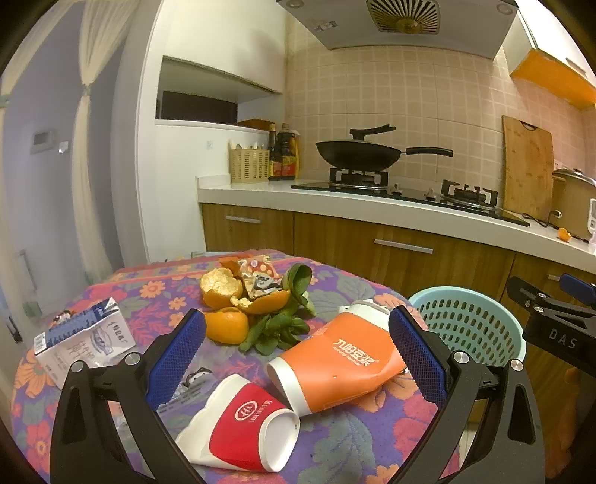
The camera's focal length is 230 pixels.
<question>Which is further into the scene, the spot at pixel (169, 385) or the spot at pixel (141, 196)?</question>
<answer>spot at pixel (141, 196)</answer>
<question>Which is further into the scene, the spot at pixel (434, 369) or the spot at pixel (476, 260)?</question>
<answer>spot at pixel (476, 260)</answer>
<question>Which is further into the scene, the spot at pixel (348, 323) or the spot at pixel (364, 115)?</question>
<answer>spot at pixel (364, 115)</answer>
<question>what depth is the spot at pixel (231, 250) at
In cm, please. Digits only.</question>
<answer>78.4</answer>
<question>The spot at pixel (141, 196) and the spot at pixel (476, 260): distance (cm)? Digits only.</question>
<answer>91.8</answer>
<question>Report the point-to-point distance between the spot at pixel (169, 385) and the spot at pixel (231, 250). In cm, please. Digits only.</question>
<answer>74.2</answer>
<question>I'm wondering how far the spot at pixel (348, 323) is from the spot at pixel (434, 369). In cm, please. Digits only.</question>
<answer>14.2</answer>
